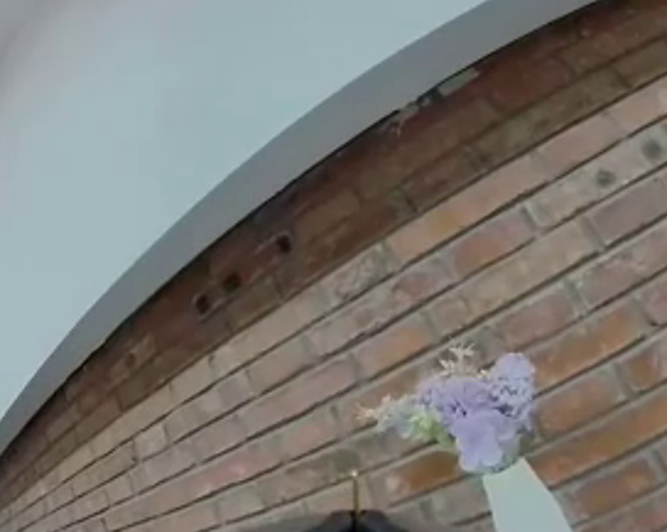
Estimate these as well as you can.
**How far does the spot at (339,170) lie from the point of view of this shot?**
0.609 m

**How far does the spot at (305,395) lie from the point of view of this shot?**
0.549 m

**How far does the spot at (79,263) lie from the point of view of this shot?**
0.646 m

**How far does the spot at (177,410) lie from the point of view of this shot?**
0.660 m

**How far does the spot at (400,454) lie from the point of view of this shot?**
0.465 m

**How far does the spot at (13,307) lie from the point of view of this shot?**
0.780 m

